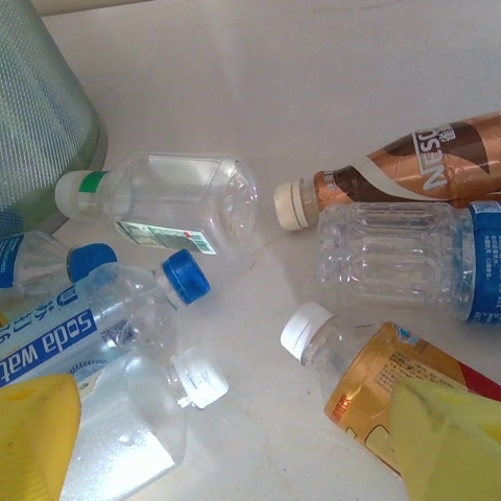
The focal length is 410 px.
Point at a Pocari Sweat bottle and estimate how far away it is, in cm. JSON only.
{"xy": [482, 263], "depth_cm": 18.4}
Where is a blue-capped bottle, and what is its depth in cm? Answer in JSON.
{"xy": [120, 305], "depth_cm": 23.8}
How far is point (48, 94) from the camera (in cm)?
31.0
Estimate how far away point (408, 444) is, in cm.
8.5
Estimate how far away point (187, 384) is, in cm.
20.6
